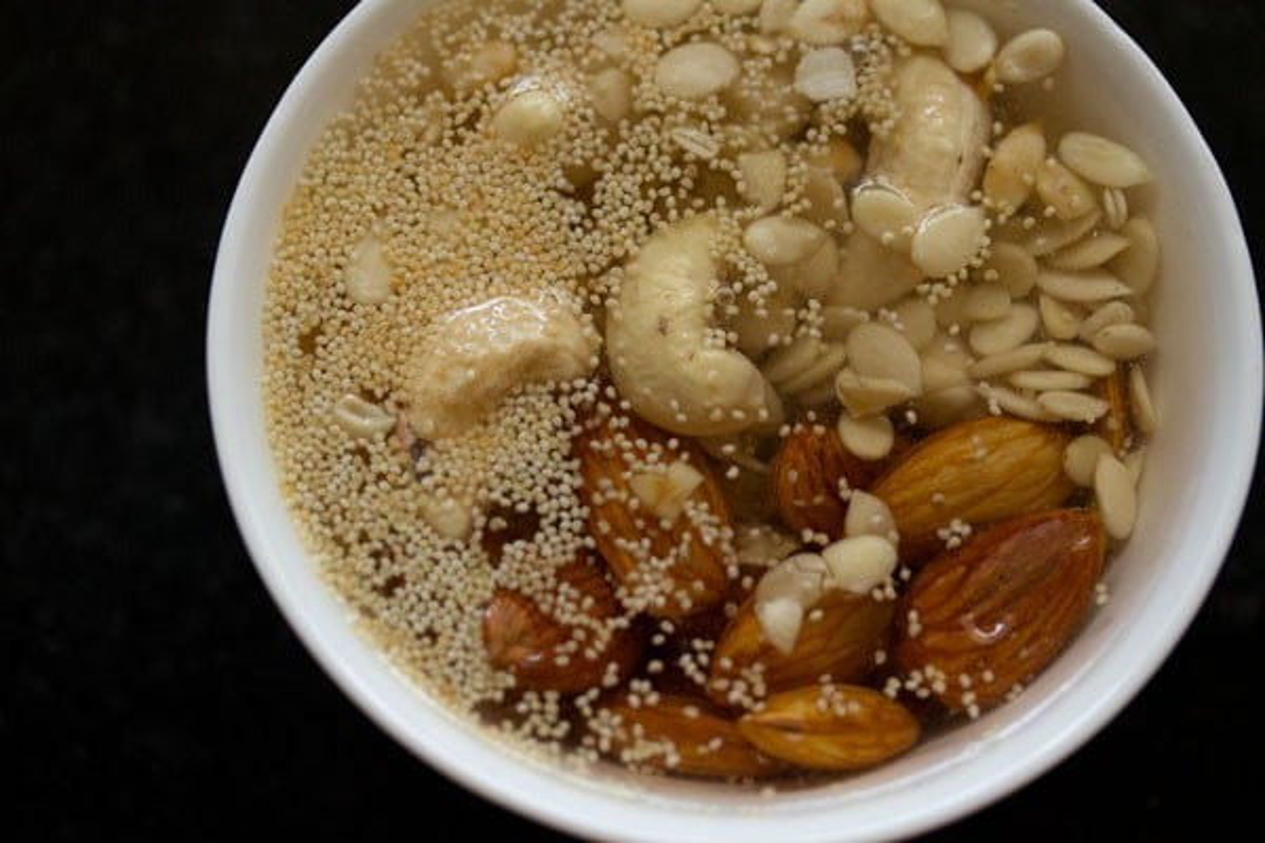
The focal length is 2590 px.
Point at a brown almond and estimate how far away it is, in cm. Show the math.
Position in the image: (1000, 605)
Endpoints: (905, 673), (1099, 521)
Size in the image = sqrt((1099 - 905)^2 + (673 - 521)^2) = 246 px
True size ≈ 2.4 cm
Distance = focal length * true size / size in the image = 2590 * 2.4 / 246 = 25.3 cm
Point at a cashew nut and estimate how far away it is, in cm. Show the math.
Position in the image: (916, 173)
Endpoints: (863, 308), (954, 72)
Size in the image = sqrt((954 - 863)^2 + (308 - 72)^2) = 253 px
True size ≈ 2.5 cm
Distance = focal length * true size / size in the image = 2590 * 2.5 / 253 = 25.6 cm
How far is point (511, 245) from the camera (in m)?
0.255
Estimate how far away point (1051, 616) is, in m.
0.255
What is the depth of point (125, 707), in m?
0.295
